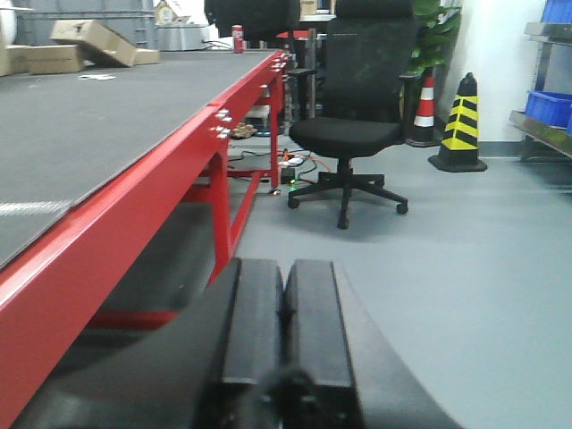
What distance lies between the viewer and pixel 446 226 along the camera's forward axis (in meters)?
2.171

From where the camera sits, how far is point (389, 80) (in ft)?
7.708

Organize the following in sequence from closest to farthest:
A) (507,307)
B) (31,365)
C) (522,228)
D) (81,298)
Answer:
(31,365) < (81,298) < (507,307) < (522,228)

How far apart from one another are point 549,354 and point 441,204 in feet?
3.776

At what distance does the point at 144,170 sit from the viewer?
64.6 cm

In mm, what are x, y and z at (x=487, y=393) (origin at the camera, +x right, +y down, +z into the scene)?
(581, 554, 1223)

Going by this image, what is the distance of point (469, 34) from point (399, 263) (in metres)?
2.035

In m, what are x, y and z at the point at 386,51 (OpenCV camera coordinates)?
(0.582, -0.755, 2.355)

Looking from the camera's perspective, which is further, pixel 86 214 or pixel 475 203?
pixel 475 203

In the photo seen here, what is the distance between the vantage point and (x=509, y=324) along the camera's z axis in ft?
4.887

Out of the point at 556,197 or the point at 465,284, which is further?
the point at 556,197

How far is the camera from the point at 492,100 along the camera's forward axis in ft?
9.908

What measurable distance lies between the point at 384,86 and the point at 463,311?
1.273 meters

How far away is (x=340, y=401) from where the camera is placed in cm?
7.3

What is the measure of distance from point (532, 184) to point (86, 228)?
9.137ft

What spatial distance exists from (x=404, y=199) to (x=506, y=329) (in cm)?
92.7

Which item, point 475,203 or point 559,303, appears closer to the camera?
point 559,303

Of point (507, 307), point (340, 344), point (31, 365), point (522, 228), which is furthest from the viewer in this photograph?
point (522, 228)

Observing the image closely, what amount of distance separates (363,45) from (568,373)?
5.806 feet

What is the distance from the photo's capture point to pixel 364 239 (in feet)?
6.772

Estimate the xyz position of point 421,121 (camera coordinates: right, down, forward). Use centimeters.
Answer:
(110.1, -55.2, 337.4)

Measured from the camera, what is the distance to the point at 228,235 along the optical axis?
1257 millimetres

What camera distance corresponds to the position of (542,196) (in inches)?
97.82
